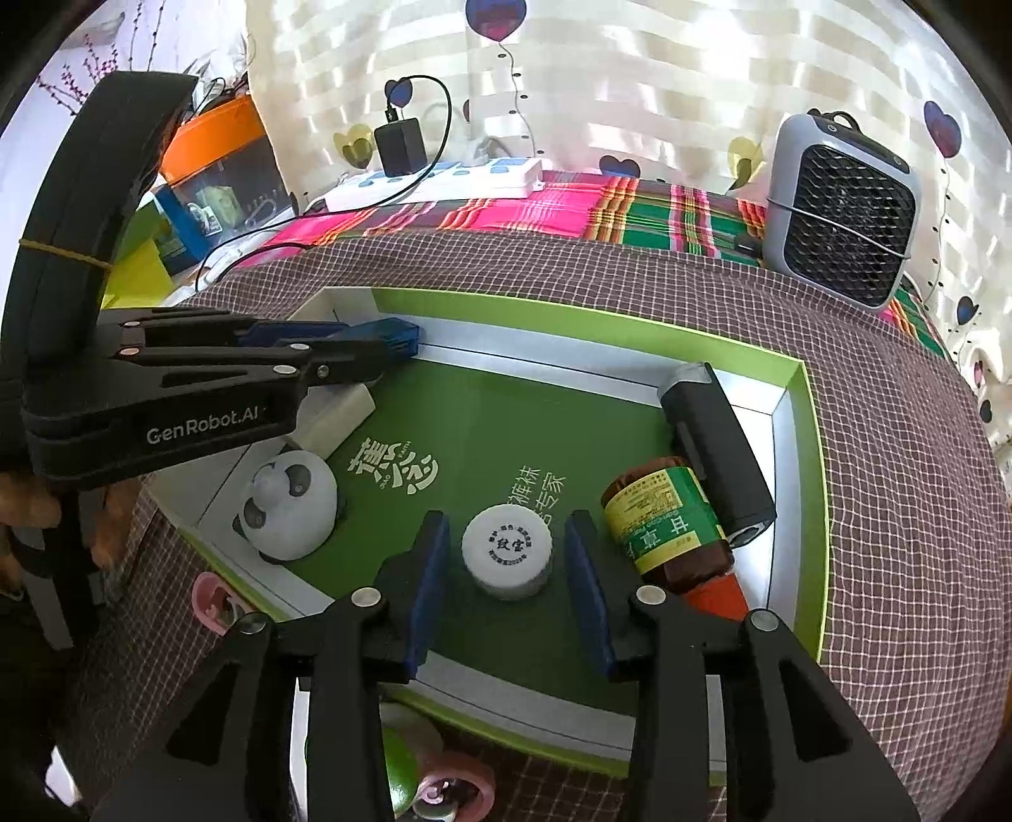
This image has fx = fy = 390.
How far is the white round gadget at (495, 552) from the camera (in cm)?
11.4
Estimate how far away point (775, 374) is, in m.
0.126
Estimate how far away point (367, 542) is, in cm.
13.1
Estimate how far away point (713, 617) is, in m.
0.068
